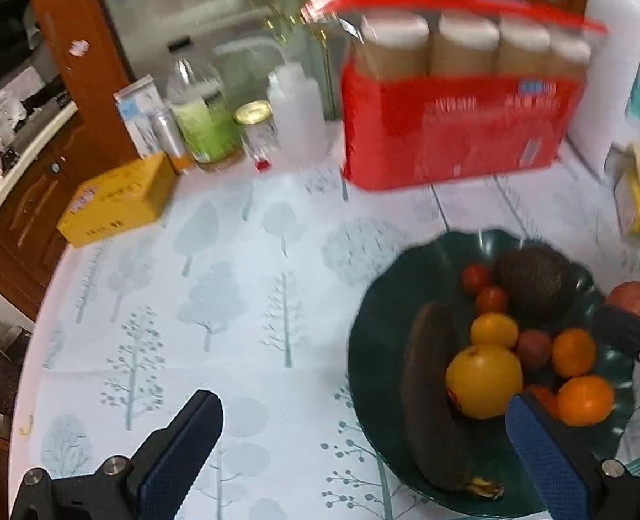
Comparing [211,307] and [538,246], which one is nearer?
[538,246]

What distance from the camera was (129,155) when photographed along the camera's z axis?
517 mm

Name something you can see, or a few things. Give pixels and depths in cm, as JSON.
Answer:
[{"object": "tree-print tablecloth", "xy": [230, 311], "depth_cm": 30.6}, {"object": "plate", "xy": [379, 344], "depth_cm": 24.3}]

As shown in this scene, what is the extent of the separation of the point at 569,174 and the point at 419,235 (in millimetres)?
253

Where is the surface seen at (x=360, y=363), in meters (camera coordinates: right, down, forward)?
(0.028, 0.073, 0.231)

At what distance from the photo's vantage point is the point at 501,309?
23.2 cm

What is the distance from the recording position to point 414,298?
26.8cm

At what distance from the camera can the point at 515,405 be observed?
0.091 meters

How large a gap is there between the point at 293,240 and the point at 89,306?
0.269 m

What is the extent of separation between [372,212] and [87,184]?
17.78 inches

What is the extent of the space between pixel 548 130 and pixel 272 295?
35.3 centimetres

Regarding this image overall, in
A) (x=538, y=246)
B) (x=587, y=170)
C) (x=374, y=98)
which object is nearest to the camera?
(x=538, y=246)

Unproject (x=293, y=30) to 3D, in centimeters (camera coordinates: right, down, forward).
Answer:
(-4.8, -33.6, 41.3)

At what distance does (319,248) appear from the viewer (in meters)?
0.334

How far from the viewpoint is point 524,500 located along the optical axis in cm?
14.9

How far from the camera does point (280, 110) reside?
0.374m

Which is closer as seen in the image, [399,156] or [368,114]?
[368,114]

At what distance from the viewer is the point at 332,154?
1.424 feet
